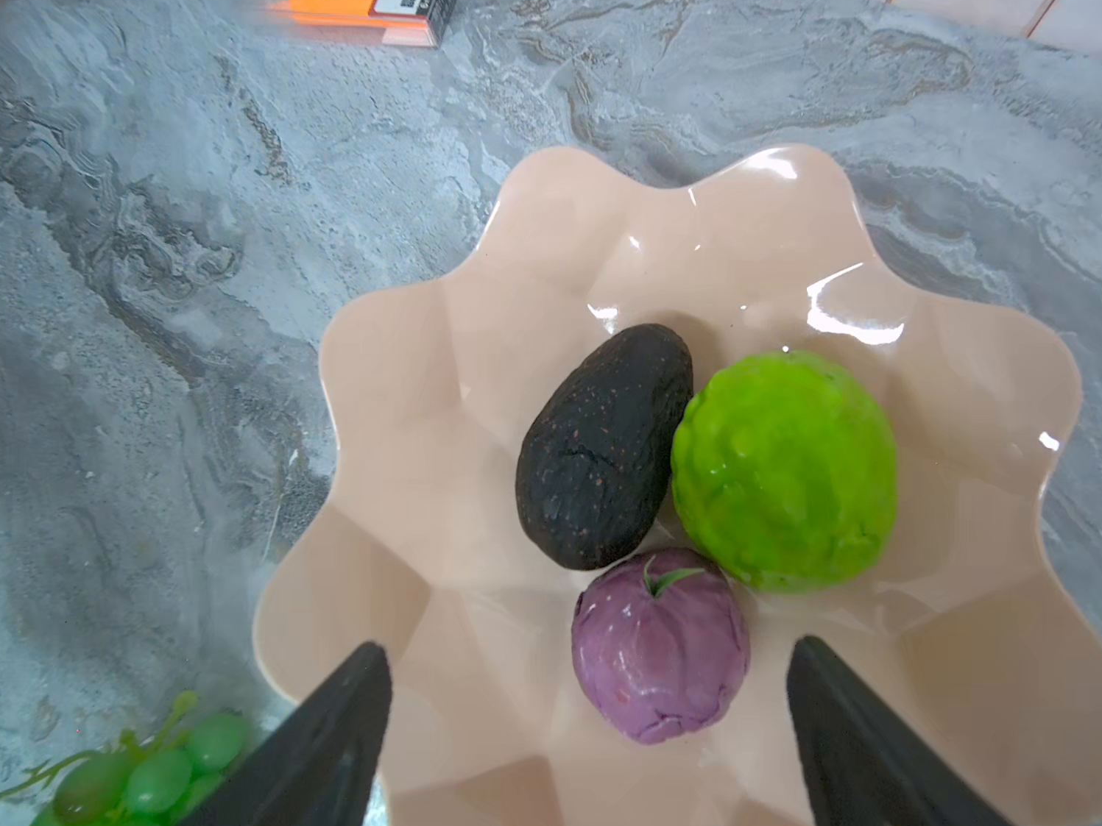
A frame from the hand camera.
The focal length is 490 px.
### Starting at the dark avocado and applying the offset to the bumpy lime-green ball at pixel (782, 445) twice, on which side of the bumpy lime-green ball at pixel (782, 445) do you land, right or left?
right

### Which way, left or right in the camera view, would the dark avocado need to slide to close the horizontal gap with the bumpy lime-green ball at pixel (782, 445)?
right

